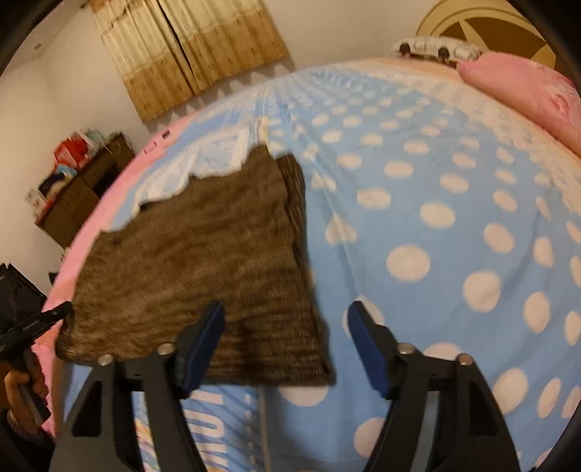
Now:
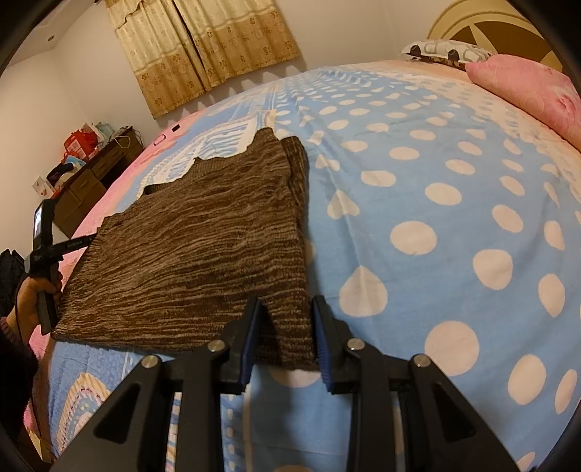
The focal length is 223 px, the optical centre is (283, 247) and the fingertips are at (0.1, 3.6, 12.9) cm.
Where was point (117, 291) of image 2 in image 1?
[124, 316]
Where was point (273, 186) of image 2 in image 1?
[271, 210]
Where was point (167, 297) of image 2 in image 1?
[176, 325]
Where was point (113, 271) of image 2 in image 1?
[118, 295]
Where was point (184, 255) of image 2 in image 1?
[188, 283]
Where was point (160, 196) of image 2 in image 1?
[157, 214]
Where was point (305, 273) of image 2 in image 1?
[308, 299]
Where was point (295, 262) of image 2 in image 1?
[297, 288]
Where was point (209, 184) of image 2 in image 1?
[207, 206]
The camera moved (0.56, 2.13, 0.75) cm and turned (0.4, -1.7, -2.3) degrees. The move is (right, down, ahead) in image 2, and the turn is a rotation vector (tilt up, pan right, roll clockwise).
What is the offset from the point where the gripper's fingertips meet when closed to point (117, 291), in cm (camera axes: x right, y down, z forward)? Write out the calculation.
Same point in image 1: (124, 316)
Lens distortion: too large to triangulate
Depth ≈ 17.4 cm
Right of the camera ≈ -16.7 cm
Down from the camera ≈ 4.4 cm
Offset = (right, down, depth) - fingertips = (-16.7, 4.4, 17.4) - (0.1, 3.6, 12.9) = (-16.8, 0.8, 4.5) cm
Would closing now pinch that exact spot? no
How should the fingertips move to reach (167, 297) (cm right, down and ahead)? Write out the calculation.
Same point in image 1: (176, 325)
Lens distortion: too large to triangulate
Depth ≈ 14.4 cm
Right of the camera ≈ -8.5 cm
Down from the camera ≈ 3.6 cm
Offset = (right, down, depth) - fingertips = (-8.5, 3.6, 14.4) - (0.1, 3.6, 12.9) = (-8.6, 0.0, 1.5) cm
Would closing now pinch that exact spot? no
